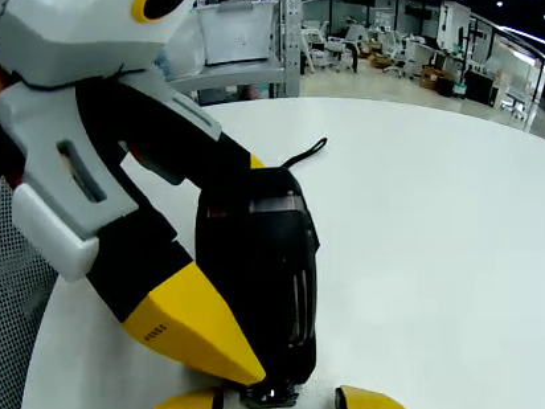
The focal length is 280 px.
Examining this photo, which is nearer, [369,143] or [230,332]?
[230,332]

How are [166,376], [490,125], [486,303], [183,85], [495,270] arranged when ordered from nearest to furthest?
[166,376] < [486,303] < [495,270] < [490,125] < [183,85]

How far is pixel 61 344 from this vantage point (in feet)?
0.438

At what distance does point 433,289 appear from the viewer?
16.0 centimetres

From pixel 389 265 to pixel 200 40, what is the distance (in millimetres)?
1014

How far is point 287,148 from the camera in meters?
0.311

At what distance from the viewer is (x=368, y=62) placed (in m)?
4.460

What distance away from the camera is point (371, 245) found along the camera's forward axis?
0.633 ft

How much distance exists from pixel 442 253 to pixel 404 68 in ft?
16.204

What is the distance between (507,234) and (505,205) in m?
0.059

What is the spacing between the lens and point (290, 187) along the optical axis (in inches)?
4.24

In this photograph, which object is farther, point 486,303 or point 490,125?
point 490,125

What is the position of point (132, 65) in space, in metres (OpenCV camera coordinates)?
(-0.070, -0.074, 0.118)

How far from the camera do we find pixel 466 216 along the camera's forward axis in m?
0.219

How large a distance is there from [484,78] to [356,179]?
5101 mm

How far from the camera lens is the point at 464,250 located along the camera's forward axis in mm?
186

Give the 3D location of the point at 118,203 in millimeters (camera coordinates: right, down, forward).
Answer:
(-47, -2, 77)

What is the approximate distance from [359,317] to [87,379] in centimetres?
17.2

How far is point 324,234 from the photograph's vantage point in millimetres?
203

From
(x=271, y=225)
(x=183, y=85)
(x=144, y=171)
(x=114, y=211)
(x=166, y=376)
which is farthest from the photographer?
(x=183, y=85)

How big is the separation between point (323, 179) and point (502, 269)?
7.15 inches

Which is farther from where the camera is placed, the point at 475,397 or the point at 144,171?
the point at 144,171

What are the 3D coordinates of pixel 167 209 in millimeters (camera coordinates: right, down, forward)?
(-93, 2, 238)
